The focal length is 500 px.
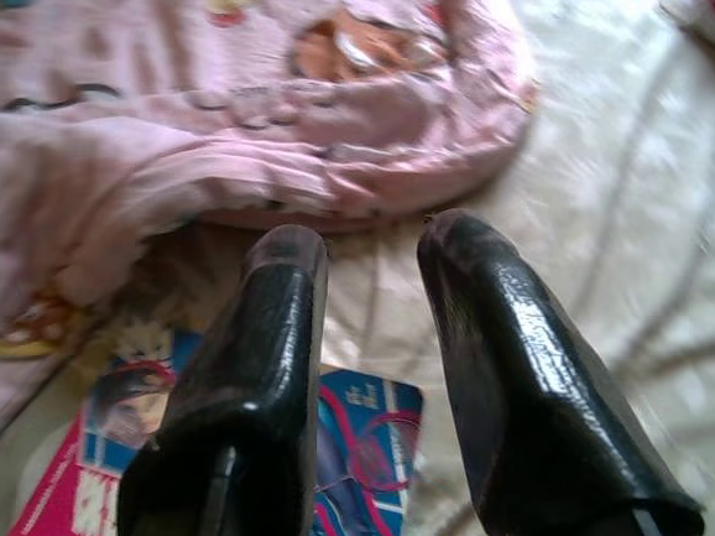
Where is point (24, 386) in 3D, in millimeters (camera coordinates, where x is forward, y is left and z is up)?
(295, 195, -69)

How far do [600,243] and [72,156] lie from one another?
0.395m

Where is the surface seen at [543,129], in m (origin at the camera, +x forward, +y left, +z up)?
(0.488, -0.188, 0.141)

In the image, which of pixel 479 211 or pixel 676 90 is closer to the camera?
pixel 479 211

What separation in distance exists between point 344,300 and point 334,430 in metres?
0.095

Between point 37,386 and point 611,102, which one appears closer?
point 37,386

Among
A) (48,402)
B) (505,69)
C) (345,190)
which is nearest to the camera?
(48,402)

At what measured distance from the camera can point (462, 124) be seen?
433 millimetres

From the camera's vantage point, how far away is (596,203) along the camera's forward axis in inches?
16.97

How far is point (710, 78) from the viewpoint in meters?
0.572

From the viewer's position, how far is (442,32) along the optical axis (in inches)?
21.21

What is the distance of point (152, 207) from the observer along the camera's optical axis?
28.2 centimetres

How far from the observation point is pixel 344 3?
573 mm

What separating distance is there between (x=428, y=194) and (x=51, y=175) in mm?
262

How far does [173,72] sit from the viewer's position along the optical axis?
0.469 m

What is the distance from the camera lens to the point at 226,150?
31.4 centimetres

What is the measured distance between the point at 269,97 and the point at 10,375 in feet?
0.887

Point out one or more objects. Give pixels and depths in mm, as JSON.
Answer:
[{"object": "book", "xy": [349, 456], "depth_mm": 282}]
